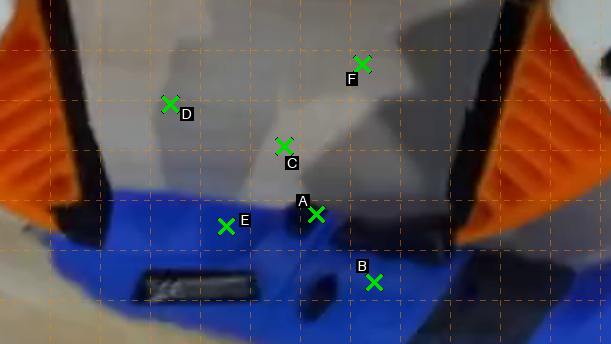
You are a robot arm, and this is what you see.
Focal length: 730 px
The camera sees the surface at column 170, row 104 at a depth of 11 inches.
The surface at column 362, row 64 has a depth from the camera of 10 inches.
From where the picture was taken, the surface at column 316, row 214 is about 8 inches away.
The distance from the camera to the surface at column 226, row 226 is 8 inches.
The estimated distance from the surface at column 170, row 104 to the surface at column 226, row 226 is 3 inches.
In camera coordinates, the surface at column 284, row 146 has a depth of 10 inches.
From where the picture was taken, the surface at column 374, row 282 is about 8 inches away.
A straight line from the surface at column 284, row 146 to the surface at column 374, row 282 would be 3 inches long.
